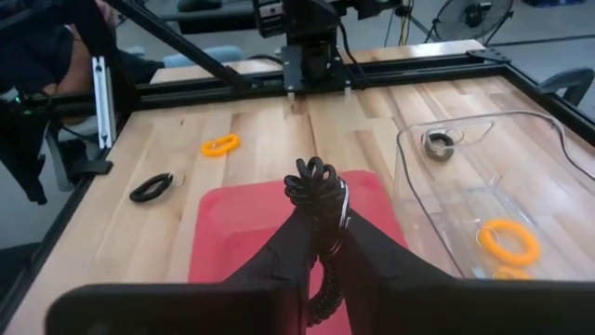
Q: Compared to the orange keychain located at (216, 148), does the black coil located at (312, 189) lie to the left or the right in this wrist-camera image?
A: right
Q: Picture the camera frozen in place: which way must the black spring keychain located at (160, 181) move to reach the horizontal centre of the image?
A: right
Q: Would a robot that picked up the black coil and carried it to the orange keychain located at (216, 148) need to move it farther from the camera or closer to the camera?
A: farther
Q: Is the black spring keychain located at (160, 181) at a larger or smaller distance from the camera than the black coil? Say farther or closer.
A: farther
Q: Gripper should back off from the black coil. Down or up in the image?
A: down
